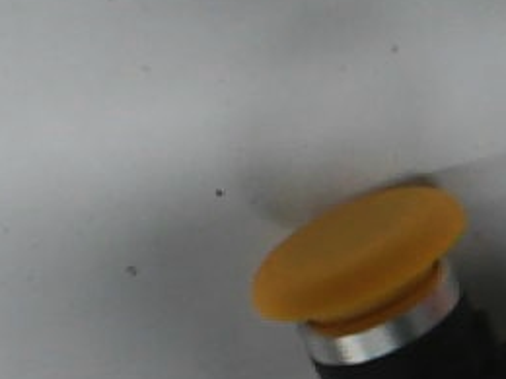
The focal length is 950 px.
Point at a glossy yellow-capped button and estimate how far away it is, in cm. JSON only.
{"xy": [361, 261], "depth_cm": 15.0}
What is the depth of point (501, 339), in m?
0.188
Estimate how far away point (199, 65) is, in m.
0.170
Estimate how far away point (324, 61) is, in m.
0.170
